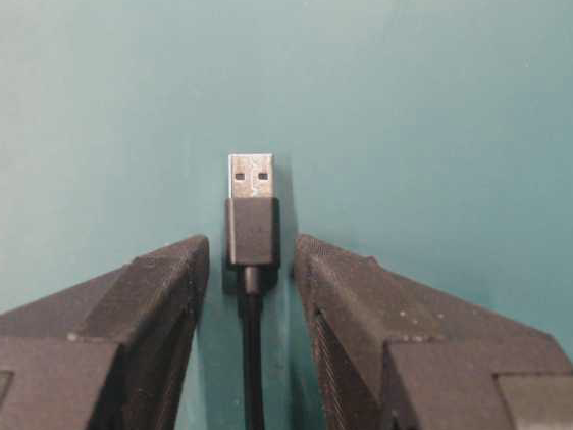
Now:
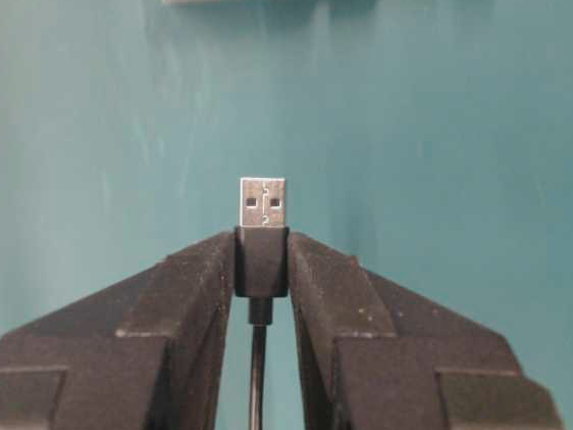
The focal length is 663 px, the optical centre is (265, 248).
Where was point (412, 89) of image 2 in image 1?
out of view
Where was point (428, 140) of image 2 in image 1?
out of view
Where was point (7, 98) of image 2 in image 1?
out of view
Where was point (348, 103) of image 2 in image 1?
out of view
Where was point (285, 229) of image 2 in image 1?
moved
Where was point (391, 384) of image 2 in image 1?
on the gripper
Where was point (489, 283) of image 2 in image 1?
out of view
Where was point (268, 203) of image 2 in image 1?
moved
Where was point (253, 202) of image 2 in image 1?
moved
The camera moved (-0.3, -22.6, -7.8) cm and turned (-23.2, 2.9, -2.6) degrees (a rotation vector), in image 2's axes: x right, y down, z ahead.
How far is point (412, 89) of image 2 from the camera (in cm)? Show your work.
In image 1: out of view, so can't triangulate
Depth by eye ≈ 18.7 cm
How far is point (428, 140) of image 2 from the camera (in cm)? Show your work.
In image 1: out of view, so can't triangulate
Depth by eye ≈ 18.9 cm
